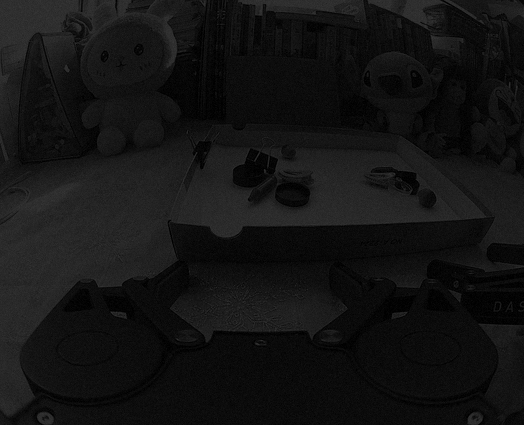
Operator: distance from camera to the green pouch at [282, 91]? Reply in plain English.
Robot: It's roughly 410 millimeters from the lens.
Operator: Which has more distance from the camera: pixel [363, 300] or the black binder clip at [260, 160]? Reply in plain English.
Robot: Looks like the black binder clip at [260, 160].
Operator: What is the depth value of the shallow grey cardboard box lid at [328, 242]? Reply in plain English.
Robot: 155 millimeters, roughly.
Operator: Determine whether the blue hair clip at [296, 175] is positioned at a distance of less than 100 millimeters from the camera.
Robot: No
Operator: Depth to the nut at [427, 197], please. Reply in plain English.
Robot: Close to 223 millimeters.
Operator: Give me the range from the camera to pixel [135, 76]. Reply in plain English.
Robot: Somewhere near 293 millimeters.
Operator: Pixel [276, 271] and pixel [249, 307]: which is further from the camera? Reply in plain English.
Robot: The farther one is pixel [276, 271].
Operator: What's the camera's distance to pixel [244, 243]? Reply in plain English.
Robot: Close to 152 millimeters.
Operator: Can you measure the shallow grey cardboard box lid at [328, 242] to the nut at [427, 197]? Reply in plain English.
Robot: Estimated: 157 millimeters.
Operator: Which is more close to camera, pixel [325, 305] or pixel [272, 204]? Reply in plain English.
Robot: The nearer one is pixel [325, 305].
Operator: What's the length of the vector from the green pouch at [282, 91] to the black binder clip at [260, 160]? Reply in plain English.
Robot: Straight line: 230 millimeters.
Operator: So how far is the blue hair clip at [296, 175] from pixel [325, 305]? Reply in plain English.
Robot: Best guess: 139 millimeters.
